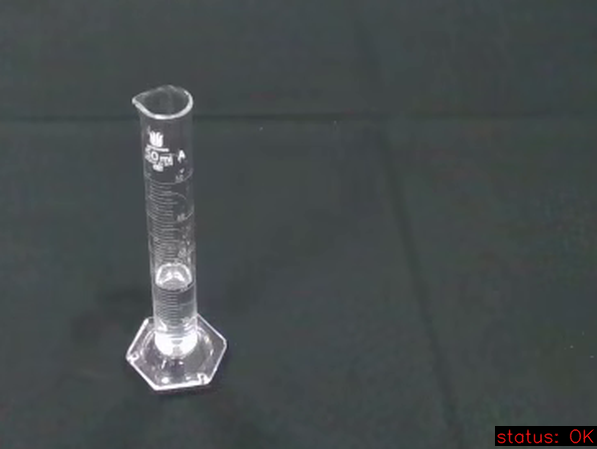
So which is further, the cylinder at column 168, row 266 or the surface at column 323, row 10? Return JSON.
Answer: {"estimate": "surface at column 323, row 10"}
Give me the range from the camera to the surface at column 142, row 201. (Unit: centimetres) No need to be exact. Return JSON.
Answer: {"estimate_cm": 72}
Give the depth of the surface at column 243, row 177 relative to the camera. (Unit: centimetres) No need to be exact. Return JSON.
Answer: {"estimate_cm": 75}
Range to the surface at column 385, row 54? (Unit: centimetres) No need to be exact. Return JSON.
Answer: {"estimate_cm": 87}
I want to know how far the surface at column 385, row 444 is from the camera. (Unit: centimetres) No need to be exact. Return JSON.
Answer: {"estimate_cm": 59}
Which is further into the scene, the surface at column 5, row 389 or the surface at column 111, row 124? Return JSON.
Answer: {"estimate": "surface at column 111, row 124"}
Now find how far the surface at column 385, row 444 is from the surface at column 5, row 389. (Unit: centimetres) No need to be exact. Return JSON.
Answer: {"estimate_cm": 23}
